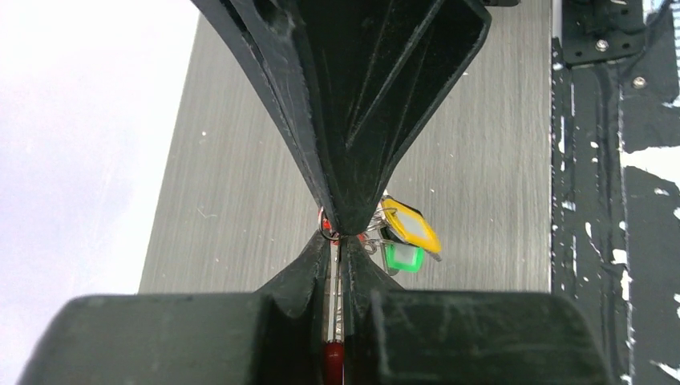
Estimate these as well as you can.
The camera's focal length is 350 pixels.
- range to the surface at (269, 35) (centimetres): 7.7
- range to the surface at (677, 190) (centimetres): 31.5
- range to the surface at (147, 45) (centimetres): 73.0
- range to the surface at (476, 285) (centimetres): 38.3
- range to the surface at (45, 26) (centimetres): 58.3
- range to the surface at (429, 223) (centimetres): 42.6
